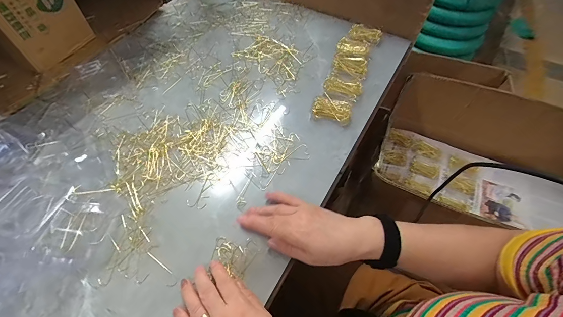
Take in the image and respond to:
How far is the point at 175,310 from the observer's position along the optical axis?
1.117 ft

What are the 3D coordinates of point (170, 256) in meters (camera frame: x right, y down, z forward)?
(-0.149, 0.132, 0.380)

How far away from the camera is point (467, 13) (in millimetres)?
1510

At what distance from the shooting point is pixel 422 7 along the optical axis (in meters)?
0.66

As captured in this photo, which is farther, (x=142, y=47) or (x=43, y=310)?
(x=142, y=47)

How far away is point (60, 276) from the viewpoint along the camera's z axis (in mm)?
364

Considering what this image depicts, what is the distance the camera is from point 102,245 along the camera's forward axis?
1.267 ft

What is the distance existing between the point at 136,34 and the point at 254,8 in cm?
30.7

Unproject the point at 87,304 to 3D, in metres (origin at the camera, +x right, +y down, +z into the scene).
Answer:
(-0.238, 0.179, 0.347)

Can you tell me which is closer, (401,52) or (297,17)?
(401,52)

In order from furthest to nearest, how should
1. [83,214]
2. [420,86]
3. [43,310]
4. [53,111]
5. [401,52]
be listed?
1. [420,86]
2. [401,52]
3. [53,111]
4. [83,214]
5. [43,310]

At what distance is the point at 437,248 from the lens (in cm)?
36.3

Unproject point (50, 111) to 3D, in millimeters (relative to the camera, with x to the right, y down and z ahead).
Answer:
(-431, -88, 530)

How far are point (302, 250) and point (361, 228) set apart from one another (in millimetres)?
82

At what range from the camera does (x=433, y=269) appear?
0.36 m

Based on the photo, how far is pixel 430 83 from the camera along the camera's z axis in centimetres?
70.3

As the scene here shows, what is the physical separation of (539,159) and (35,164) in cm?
111.1

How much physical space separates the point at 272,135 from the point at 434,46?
5.051 feet

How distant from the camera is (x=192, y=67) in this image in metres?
0.61

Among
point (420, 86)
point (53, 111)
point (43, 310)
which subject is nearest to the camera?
point (43, 310)

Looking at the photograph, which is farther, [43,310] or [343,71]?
[343,71]

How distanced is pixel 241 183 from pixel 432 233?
27.4 cm

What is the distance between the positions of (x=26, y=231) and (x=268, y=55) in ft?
1.70
